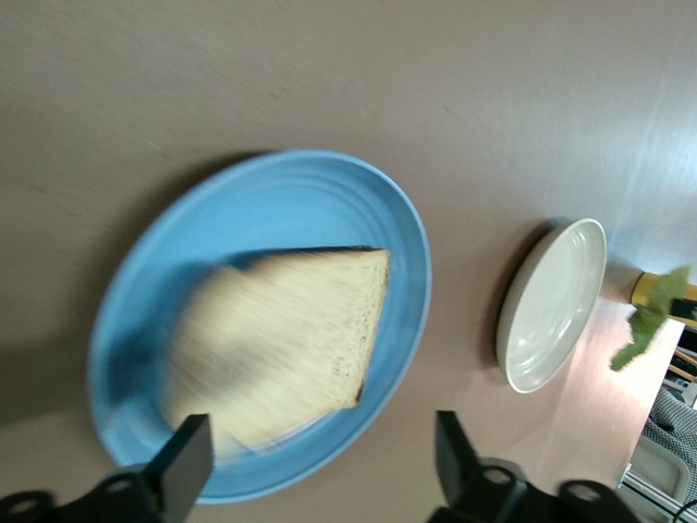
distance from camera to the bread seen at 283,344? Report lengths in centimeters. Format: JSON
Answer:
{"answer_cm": 21.5}
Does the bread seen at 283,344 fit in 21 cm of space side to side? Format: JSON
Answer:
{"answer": true}
